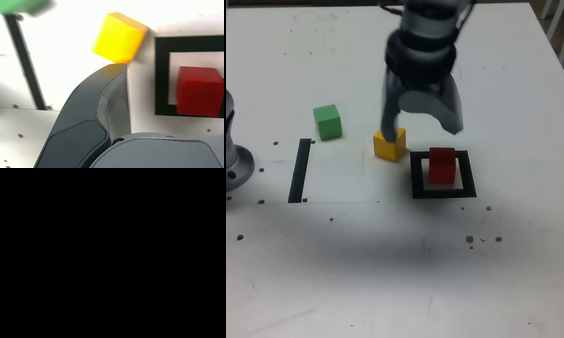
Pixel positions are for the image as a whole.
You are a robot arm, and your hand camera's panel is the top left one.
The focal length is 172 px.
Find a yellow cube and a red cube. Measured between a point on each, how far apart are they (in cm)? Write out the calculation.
Yellow cube: at (119, 38), depth ≈ 16.2 cm
Red cube: at (200, 91), depth ≈ 16.7 cm
Difference across the image ≈ 9.4 cm
Depth difference = 16.7 - 16.2 = 0.5 cm
Distance = √(difference across the image² + depth difference²) = √(9.4² + 0.5²) = 9.4 cm
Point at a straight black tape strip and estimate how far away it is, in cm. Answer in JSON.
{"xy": [25, 62], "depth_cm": 24.3}
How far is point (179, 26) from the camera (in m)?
0.185
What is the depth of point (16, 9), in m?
0.177
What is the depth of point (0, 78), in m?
0.264
